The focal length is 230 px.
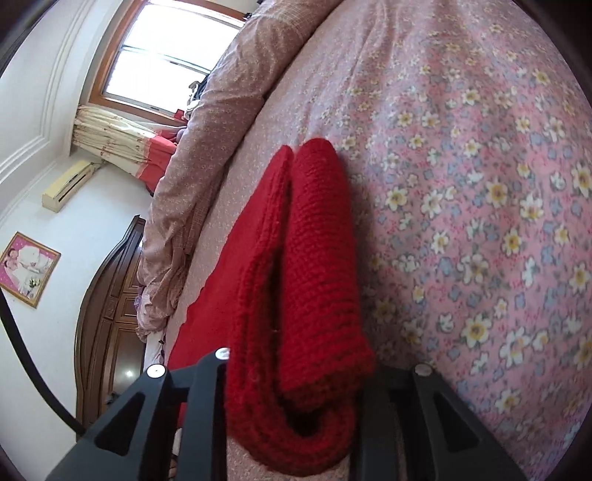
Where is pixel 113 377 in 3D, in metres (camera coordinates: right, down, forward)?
(-1.074, 0.775, 0.943)

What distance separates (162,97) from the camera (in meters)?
1.91

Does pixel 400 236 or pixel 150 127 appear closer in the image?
pixel 400 236

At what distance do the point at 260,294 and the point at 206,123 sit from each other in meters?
0.54

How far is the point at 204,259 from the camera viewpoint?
496mm

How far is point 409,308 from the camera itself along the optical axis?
0.08 metres

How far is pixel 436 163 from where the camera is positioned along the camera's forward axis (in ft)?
0.26

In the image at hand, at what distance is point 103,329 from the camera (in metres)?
1.14

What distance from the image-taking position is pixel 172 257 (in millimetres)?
650

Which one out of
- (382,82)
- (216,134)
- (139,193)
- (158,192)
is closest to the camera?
(382,82)

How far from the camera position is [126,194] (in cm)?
207.1

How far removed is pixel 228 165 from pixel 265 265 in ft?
1.83

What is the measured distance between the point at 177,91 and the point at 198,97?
1.823ft

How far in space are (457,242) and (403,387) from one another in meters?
0.06

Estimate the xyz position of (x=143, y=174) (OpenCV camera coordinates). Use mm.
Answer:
(-1678, -927, 2176)

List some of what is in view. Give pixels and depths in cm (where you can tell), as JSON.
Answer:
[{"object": "window", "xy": [165, 63]}, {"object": "dark wooden wardrobe", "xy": [108, 317], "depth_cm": 121.6}]

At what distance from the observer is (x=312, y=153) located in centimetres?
13.1

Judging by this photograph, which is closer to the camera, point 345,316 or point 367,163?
point 345,316
